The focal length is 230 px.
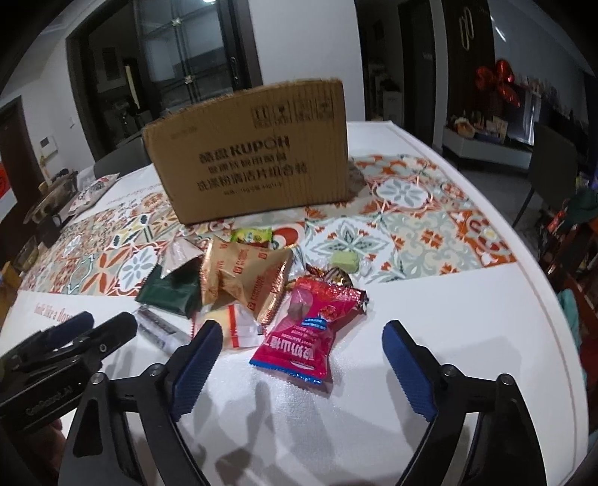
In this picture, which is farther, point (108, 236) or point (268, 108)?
point (108, 236)

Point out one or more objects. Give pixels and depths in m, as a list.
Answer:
- small yellow-green packet (252, 236): 0.245 m
- green candy (346, 262): 0.203 m
- red-pink packet (310, 329): 0.144 m
- table (336, 430): 0.118 m
- gold packet (247, 277): 0.174 m
- brown cardboard box (250, 157): 0.233 m

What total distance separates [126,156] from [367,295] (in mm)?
1086

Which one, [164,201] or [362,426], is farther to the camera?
[164,201]

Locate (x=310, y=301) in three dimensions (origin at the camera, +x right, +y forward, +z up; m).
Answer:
(0.005, 0.167, -0.032)

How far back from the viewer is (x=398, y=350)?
93 millimetres

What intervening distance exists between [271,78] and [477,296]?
4.754 feet

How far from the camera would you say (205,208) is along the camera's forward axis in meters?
0.28

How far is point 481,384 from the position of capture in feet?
0.18

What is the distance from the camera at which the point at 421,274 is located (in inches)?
7.64

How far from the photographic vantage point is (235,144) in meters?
0.22

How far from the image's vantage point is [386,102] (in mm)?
2703

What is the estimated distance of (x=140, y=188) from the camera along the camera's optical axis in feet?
1.61

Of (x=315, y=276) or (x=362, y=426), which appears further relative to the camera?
(x=315, y=276)

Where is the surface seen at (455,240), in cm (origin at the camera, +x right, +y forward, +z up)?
(16.9, 21.6, 1.8)

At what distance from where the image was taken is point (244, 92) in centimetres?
18.0

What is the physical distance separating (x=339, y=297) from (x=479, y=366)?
129 millimetres

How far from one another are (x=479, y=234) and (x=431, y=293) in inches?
4.87
